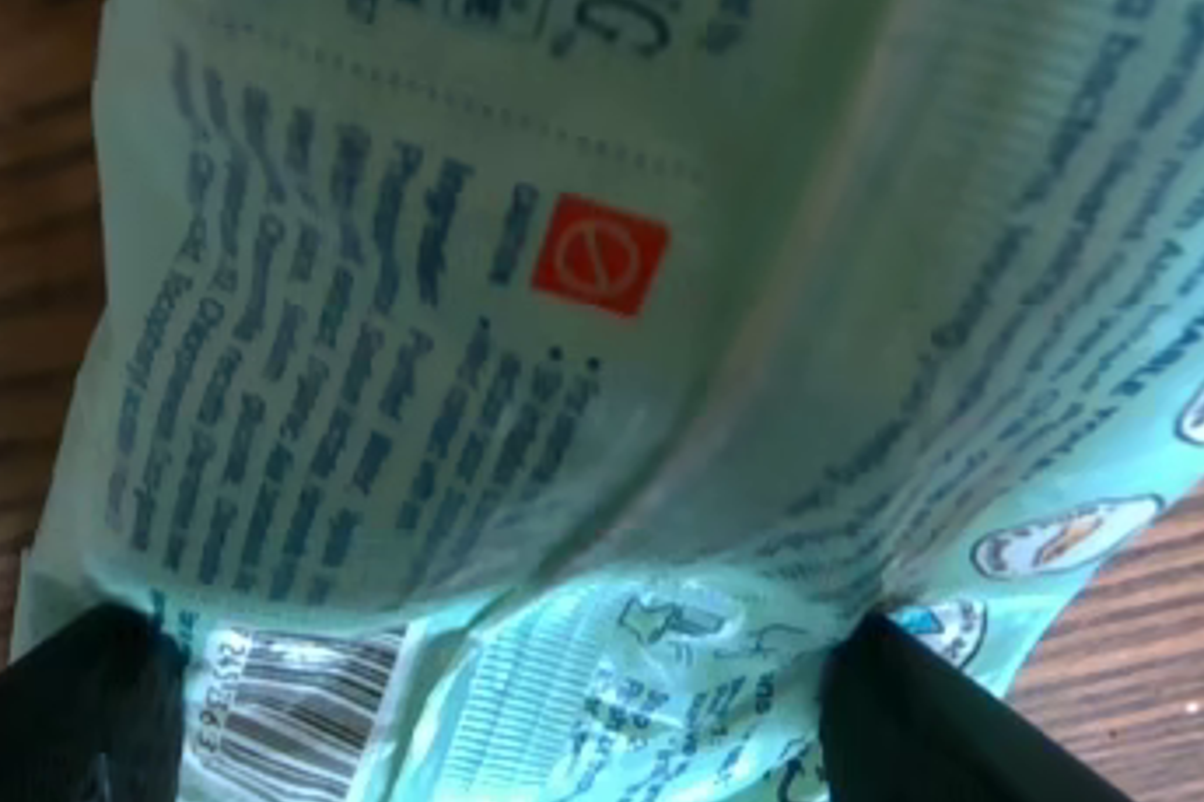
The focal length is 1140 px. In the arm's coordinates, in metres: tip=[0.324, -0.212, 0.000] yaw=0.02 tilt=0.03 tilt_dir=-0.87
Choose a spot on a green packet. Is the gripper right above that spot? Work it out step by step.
Green packet: pixel (838, 50)
Spot straight below the gripper: (475, 668)
Error right in the picture ≈ 0.019 m
Error up in the picture ≈ 0.057 m
Picture right, in the arm's axes = (cos(yaw), sin(yaw)) = (cos(0.02), sin(0.02)) = (1.000, 0.020)
Picture up, in the arm's axes = (-sin(yaw), cos(yaw)) = (-0.020, 1.000)
Move = error right × picture right + error up × picture up = 0.019 × (1.000, 0.020) + 0.057 × (-0.020, 1.000) = (0.018, 0.057) m
Target = tip + move = (0.324, -0.212) + (0.018, 0.057) = (0.342, -0.155) m
Distance to move = √(0.018² + 0.057²) = 0.060 m
Lined up (within 0.02 m)? 0.060 ≥ 0.02, so no
